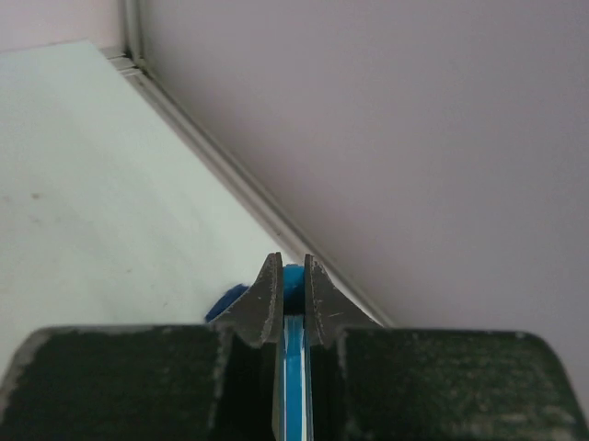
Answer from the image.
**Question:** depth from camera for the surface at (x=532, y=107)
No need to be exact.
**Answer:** ~25 centimeters

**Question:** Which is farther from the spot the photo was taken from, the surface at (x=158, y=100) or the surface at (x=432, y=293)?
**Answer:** the surface at (x=158, y=100)

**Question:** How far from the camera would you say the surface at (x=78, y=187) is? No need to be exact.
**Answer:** ~37 centimeters

